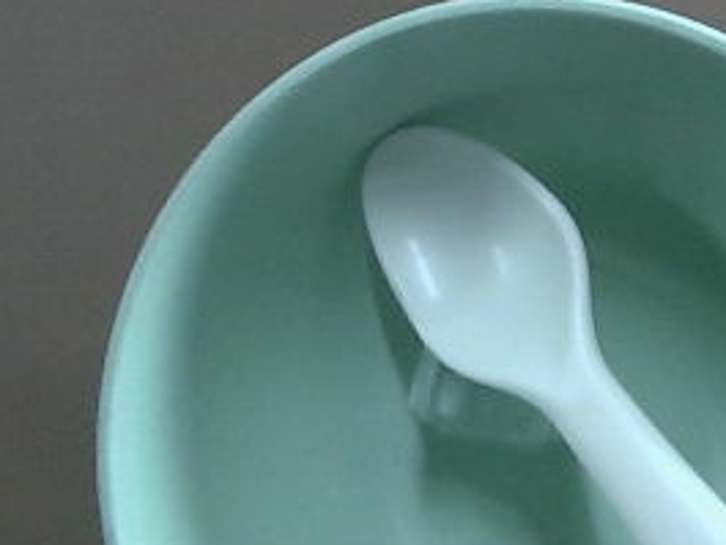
- the point at (56, 176) range from camera: 27.6 cm.
- more distant of the point at (346, 472) / the point at (50, 524): The point at (50, 524).
- closer: the point at (9, 80) or the point at (130, 349): The point at (130, 349).
- measured depth of the point at (36, 442): 27.6 cm.
- the point at (267, 439) camera depth: 23.2 cm.
